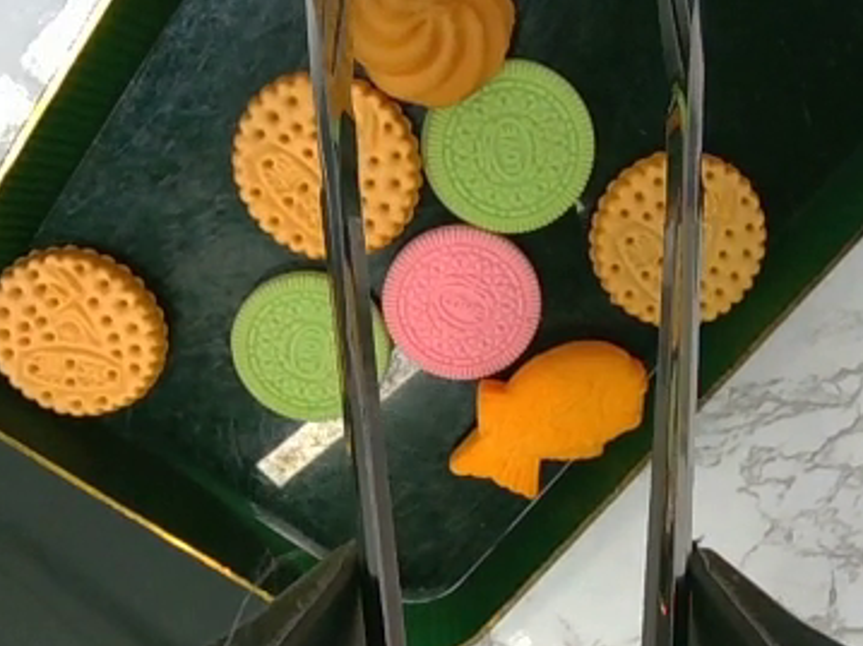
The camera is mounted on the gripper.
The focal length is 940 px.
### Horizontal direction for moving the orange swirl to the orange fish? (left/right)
right

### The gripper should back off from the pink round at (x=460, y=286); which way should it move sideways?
right

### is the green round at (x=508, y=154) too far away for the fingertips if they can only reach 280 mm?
no

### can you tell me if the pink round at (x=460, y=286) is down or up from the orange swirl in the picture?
down

